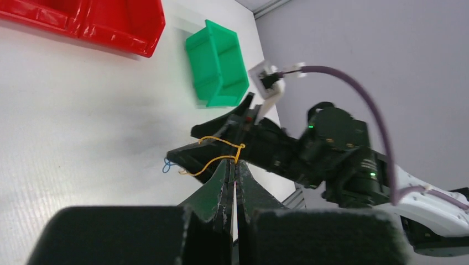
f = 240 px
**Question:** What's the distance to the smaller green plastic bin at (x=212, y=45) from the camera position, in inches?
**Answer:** Roughly 19.8 in.

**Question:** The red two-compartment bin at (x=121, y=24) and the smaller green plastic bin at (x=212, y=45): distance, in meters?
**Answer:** Estimated: 0.174 m.

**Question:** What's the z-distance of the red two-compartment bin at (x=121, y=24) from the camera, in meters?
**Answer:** Maybe 0.419 m.

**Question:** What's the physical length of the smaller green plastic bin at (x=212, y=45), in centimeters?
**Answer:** Best guess, 19.1 cm.

